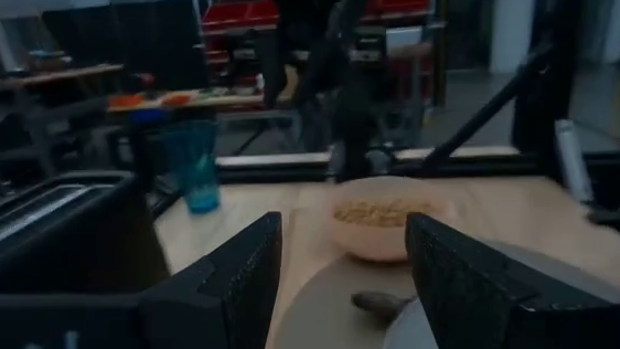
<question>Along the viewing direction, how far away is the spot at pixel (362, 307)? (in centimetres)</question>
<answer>approx. 37.6 centimetres</answer>
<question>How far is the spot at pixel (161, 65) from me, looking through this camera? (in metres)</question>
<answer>approx. 4.087 metres</answer>
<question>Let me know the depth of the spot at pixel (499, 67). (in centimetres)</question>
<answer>approx. 456.7 centimetres</answer>
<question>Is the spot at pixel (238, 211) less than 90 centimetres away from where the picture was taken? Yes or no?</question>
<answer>yes</answer>
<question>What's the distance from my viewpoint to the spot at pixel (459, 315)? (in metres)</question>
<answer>approx. 0.076 metres</answer>
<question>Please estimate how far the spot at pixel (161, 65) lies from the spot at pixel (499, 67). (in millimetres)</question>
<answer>approx. 4200 millimetres</answer>
